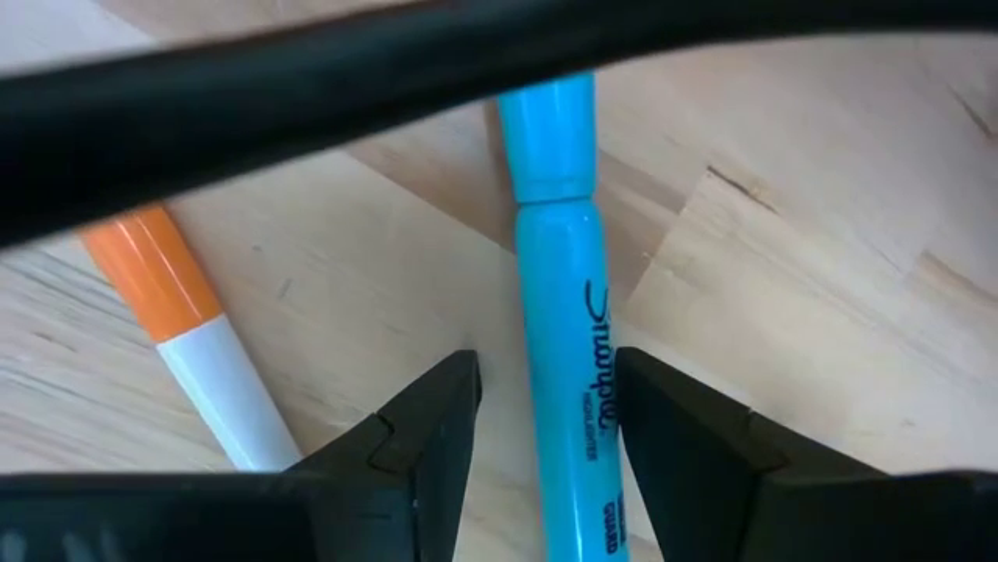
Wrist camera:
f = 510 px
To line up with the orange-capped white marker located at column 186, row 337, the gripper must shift left.
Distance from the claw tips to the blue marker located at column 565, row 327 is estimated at 2.0 centimetres.
